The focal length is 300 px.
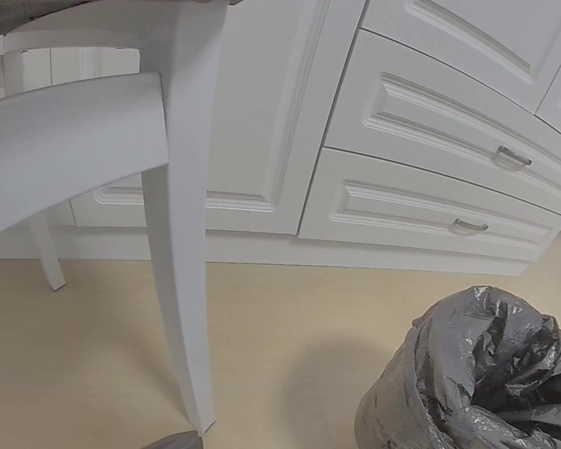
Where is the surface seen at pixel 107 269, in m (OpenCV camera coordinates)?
(-0.328, 0.070, 0.528)

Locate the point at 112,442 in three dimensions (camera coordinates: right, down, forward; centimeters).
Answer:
(-22.4, 25.2, 28.7)

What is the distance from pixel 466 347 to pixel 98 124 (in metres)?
0.276

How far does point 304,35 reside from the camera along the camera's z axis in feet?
1.238

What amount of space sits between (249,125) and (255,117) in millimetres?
13

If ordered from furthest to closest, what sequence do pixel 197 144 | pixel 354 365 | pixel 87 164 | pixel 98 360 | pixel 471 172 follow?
1. pixel 471 172
2. pixel 354 365
3. pixel 98 360
4. pixel 197 144
5. pixel 87 164

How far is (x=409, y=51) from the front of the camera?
39.3cm

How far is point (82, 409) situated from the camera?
31.3 centimetres

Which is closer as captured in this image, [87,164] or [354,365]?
[87,164]

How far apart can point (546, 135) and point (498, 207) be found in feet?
0.646

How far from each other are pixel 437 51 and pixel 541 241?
67.8 centimetres

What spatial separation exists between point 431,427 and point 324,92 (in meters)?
0.432

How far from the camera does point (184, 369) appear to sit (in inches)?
9.24

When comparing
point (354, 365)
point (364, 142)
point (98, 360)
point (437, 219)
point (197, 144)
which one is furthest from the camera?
point (437, 219)

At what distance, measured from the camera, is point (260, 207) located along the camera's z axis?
52.8cm

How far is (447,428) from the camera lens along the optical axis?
158mm

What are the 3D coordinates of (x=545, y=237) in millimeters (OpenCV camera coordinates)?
(772, -1, 668)

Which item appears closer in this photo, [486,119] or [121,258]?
[486,119]

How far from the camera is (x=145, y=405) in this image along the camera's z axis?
337 millimetres

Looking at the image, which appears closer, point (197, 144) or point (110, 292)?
point (197, 144)

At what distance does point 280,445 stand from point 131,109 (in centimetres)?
38.6

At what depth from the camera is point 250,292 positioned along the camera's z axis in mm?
541

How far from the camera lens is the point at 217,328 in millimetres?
462
